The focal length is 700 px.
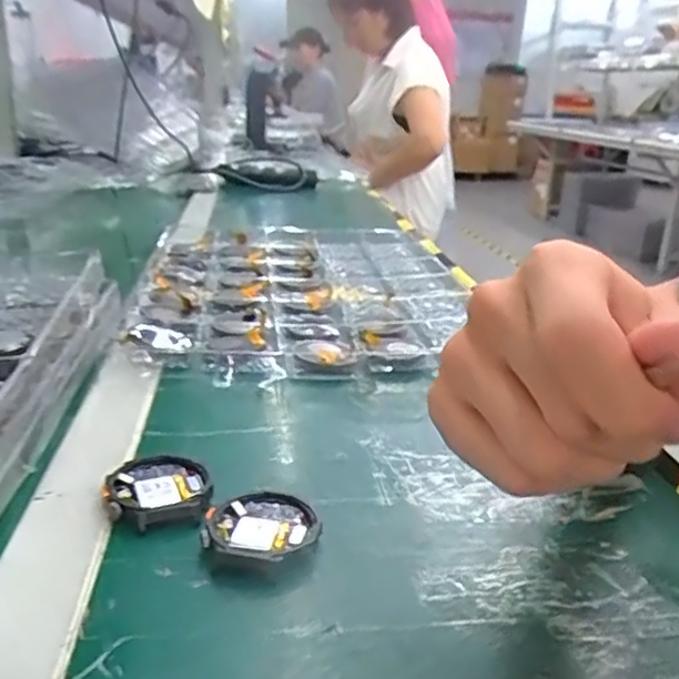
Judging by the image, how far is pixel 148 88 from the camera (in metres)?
1.548

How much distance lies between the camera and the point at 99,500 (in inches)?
12.87

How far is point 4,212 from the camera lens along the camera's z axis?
3.310 feet

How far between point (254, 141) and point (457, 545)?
6.321 feet

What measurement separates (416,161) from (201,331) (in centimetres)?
156.0

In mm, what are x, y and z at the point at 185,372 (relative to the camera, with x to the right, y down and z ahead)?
(-102, 22, 469)

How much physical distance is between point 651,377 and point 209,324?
1.375ft

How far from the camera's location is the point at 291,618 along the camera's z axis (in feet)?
0.872

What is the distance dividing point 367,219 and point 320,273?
824 mm

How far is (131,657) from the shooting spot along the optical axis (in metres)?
0.243

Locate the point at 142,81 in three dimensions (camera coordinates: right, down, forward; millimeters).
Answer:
(-426, -557, 1520)

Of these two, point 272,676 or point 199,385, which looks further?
point 199,385

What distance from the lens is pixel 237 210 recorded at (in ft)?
4.188

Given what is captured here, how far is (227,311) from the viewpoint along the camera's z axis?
593mm

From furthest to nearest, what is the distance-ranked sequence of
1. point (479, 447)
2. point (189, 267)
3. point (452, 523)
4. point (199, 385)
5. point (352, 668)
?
point (189, 267), point (199, 385), point (452, 523), point (352, 668), point (479, 447)

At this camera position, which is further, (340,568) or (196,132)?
(196,132)

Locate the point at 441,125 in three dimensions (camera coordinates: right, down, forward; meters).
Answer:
(0.290, -0.611, 2.012)

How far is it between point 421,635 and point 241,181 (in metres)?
1.182

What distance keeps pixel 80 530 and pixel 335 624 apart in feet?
0.410

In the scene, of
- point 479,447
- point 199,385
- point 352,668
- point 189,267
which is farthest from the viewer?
point 189,267

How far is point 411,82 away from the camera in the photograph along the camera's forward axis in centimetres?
194.6

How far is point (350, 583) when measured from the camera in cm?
28.5

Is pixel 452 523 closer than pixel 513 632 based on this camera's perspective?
No
